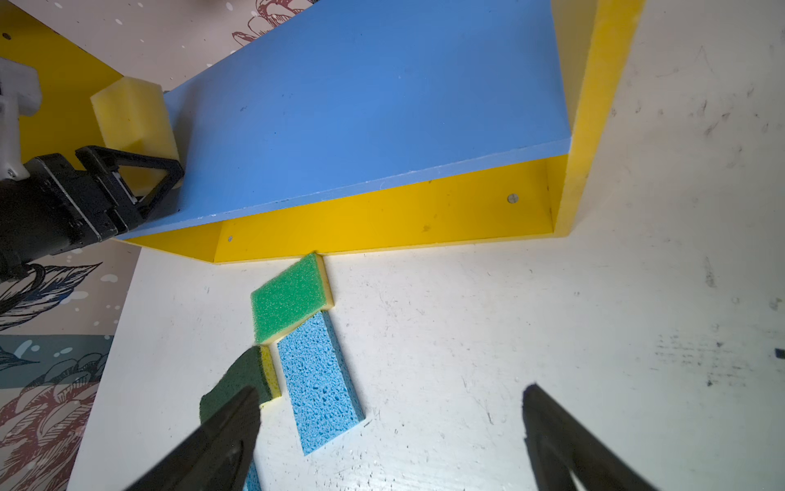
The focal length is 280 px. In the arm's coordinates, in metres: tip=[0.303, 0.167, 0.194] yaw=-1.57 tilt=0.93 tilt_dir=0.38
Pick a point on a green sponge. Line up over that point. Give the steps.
Green sponge: pixel (295, 293)
Going straight down, the gripper lands at: (479, 372)
Offset right in the image ≈ -0.210 m
Offset up in the image ≈ 0.082 m
Image right, in the arm's axes = (cos(yaw), sin(yaw)) = (cos(-1.57), sin(-1.57)) = (0.001, -1.000)
Image up, in the arm's axes = (-sin(yaw), cos(yaw)) = (1.000, 0.001)
Move = offset right · image right + offset up · image up = -0.210 · (0.001, -1.000) + 0.082 · (1.000, 0.001) = (0.082, 0.210) m
Goal = tip + move = (0.303, 0.167) + (0.082, 0.210) = (0.385, 0.377) m
Distance to move = √(0.082² + 0.210²) = 0.225 m
Already lined up (within 0.02 m)? 0.225 ≥ 0.02, so no
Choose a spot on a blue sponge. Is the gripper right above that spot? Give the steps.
Blue sponge: pixel (328, 411)
Going straight down, the gripper lands at: (479, 372)
Offset right in the image ≈ -0.156 m
Offset up in the image ≈ -0.037 m
Image right, in the arm's axes = (cos(yaw), sin(yaw)) = (cos(-1.57), sin(-1.57)) = (0.001, -1.000)
Image up, in the arm's axes = (-sin(yaw), cos(yaw)) = (1.000, 0.001)
Move = offset right · image right + offset up · image up = -0.156 · (0.001, -1.000) + (-0.037) · (1.000, 0.001) = (-0.037, 0.156) m
Goal = tip + move = (0.303, 0.167) + (-0.037, 0.156) = (0.266, 0.323) m
Distance to move = √((-0.037)² + 0.156²) = 0.160 m
Lined up (within 0.02 m)? 0.160 ≥ 0.02, so no
